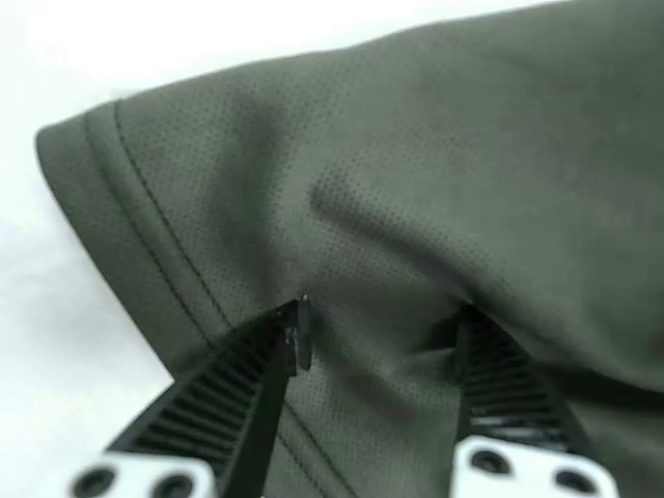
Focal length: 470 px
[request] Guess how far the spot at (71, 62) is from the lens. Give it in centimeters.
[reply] Depth: 10.7 centimeters.
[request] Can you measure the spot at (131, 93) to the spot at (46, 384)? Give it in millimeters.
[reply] I get 88 millimeters.
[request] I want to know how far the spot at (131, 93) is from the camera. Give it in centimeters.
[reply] Roughly 10.9 centimeters.
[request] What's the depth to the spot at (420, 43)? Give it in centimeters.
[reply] Roughly 10.1 centimeters.
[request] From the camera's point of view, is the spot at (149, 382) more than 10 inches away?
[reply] no
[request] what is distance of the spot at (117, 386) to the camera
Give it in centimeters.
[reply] Roughly 13.6 centimeters from the viewpoint.
